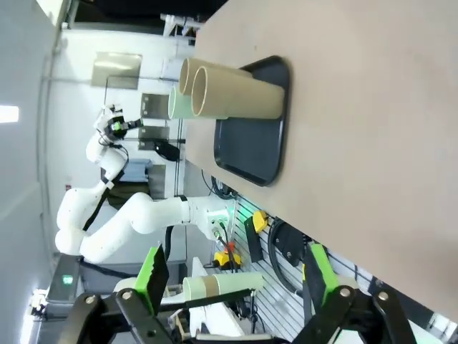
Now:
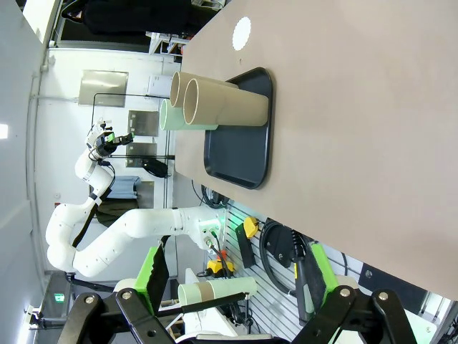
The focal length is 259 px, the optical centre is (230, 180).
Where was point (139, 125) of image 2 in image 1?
[152, 108]
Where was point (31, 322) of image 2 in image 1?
[33, 313]
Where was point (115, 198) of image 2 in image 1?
[127, 181]
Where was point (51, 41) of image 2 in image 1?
[64, 23]
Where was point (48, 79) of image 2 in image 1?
[60, 61]
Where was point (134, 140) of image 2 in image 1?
[146, 124]
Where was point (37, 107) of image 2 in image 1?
[49, 89]
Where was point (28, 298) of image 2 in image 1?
[36, 280]
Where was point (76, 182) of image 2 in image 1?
[87, 165]
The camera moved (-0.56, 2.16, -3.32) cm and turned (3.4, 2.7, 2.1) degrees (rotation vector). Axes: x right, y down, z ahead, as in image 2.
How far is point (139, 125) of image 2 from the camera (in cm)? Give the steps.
Match in image 1: (152, 108)
Lens distortion: too large to triangulate
Depth ≈ 408.8 cm
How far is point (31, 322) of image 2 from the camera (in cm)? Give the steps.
Match in image 1: (33, 313)
Lens distortion: too large to triangulate
Depth ≈ 42.3 cm
